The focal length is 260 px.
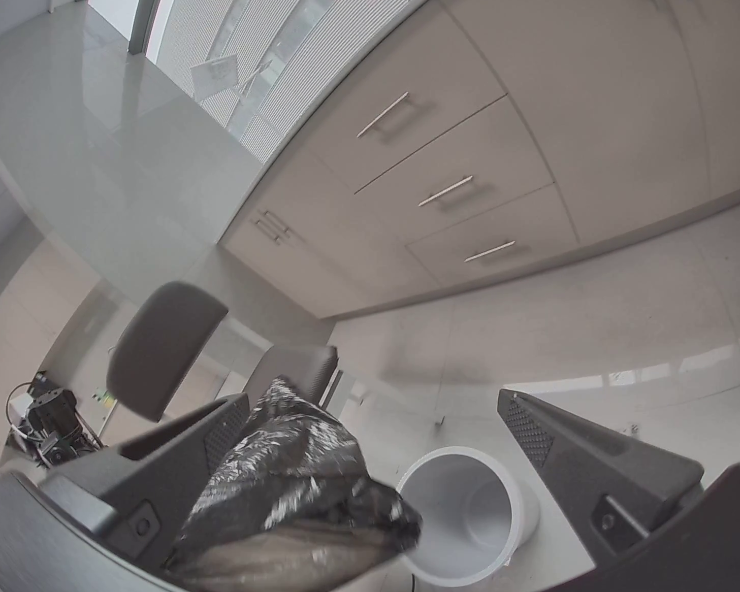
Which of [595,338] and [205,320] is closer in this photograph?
[595,338]

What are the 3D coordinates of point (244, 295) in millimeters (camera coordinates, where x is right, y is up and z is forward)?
(-605, -8, 1192)

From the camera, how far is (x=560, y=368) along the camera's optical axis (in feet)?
1.856

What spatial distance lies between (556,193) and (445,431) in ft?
2.222

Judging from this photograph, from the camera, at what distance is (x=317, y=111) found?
0.505m

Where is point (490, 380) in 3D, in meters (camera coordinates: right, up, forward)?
(0.339, -0.243, 0.695)

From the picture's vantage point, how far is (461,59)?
0.340 metres

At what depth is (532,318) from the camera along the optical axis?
2.303 ft

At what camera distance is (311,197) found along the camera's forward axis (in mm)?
736

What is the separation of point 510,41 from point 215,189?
1.354 metres

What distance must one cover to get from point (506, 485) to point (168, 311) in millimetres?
835

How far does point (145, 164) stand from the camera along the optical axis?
916 millimetres

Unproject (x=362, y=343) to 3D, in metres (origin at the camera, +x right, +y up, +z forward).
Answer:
(-0.035, -0.223, 1.234)

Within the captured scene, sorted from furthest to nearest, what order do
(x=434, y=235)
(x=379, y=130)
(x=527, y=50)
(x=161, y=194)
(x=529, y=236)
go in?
(x=161, y=194), (x=434, y=235), (x=529, y=236), (x=379, y=130), (x=527, y=50)

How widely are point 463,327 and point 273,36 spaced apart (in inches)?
52.61

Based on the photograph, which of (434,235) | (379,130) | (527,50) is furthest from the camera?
(434,235)

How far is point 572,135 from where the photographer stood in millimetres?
374

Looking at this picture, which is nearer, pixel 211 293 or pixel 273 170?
pixel 273 170

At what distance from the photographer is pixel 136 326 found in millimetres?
556

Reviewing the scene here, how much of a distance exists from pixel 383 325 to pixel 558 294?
28.87 inches

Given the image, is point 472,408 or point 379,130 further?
point 472,408

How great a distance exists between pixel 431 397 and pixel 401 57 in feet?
2.911

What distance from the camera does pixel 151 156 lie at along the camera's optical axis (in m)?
0.937
